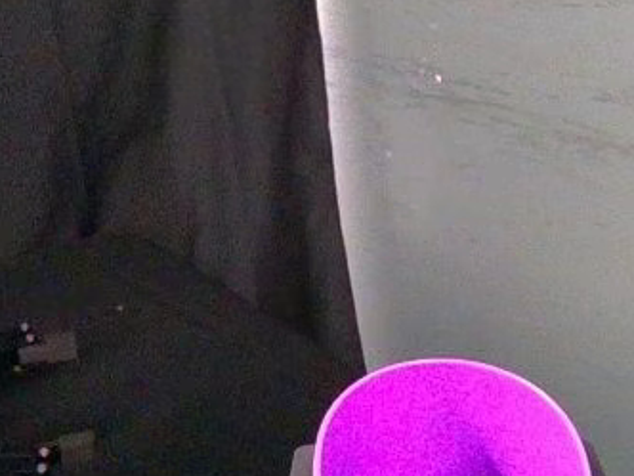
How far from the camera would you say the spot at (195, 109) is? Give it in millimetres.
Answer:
The camera is 955 millimetres from the spot at (195, 109).
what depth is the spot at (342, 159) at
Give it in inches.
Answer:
Around 40.9 inches.
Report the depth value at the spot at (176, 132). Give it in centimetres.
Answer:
It's roughly 96.0 centimetres from the lens.
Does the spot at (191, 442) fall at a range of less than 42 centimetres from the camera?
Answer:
No.
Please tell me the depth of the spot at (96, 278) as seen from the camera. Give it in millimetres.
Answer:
Somewhere near 840 millimetres.
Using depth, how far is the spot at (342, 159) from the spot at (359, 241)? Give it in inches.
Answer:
Estimated: 4.8 inches.
